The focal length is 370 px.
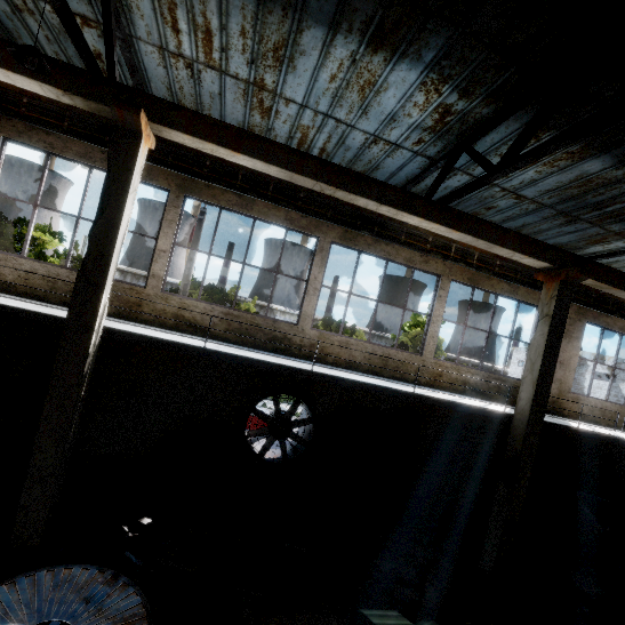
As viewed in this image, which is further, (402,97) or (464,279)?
(464,279)

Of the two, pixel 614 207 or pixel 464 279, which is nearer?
pixel 614 207

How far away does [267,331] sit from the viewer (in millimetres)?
10223

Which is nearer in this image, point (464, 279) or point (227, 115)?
point (227, 115)

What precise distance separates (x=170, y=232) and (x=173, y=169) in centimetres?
158

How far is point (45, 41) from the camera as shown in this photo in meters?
8.20

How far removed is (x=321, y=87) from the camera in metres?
7.44

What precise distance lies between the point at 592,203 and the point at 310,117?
7185mm

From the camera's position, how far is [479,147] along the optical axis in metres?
8.04

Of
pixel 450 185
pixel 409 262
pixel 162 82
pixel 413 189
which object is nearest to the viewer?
pixel 162 82

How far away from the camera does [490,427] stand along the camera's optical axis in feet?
39.1

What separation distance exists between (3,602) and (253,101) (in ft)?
30.5

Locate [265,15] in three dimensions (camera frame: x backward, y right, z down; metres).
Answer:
(-6.15, -0.74, -4.73)

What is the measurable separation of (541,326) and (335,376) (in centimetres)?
538

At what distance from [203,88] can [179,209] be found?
2829 mm

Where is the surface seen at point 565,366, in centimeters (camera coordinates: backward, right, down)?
(-1265, 893, 192)

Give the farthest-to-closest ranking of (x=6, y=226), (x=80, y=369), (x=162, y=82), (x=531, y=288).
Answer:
1. (x=6, y=226)
2. (x=531, y=288)
3. (x=162, y=82)
4. (x=80, y=369)

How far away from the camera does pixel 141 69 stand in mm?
8290

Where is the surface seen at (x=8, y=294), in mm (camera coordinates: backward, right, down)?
(-8806, -7156, -403)

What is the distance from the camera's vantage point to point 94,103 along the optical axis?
6.58 m

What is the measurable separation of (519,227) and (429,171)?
4.18 meters

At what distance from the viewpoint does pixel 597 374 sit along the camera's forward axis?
6434 centimetres

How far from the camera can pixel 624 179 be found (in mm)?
7868
